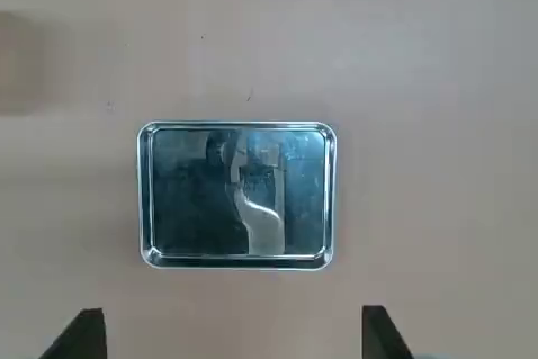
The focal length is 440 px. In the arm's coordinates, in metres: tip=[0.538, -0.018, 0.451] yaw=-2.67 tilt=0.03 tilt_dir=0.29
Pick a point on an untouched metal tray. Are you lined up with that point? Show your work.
Untouched metal tray: pixel (239, 194)
Spot straight below the gripper: (266, 162)
Gap right in the picture ~ -0.037 m
Gap up in the picture ~ -0.045 m
Picture right, in the arm's axes = (cos(yaw), sin(yaw)) = (cos(-2.67), sin(-2.67)) = (-0.891, -0.454)
Picture up, in the arm's axes = (-sin(yaw), cos(yaw)) = (0.454, -0.891)
Move = gap right * picture right + gap up * picture up = -0.037 * (-0.891, -0.454) + (-0.045) * (0.454, -0.891) = (0.013, 0.057) m
Target = tip + move = (0.538, -0.018) + (0.013, 0.057) = (0.551, 0.039) m
Distance to move = sqrt(0.013**2 + 0.057**2) = 0.058 m
Lined up (within 0.02 m)? 0.058 >= 0.02, so no
